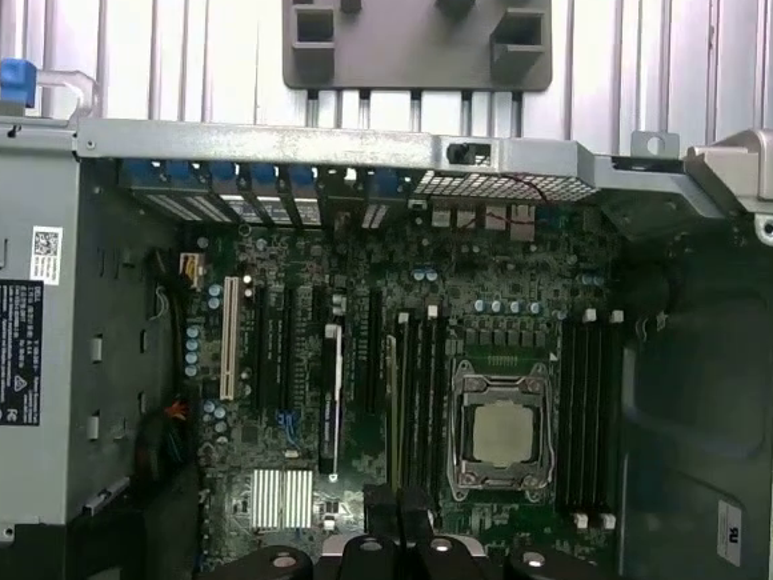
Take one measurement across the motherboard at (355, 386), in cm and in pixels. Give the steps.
Real size ≈ 29.5 cm
Endpoints: (192, 389), (596, 384)
Size in the image = √((596 - 192)² + (389 - 384)²) = 404 px
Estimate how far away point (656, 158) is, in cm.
25.8
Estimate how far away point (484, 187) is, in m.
0.297
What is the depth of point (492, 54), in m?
0.394
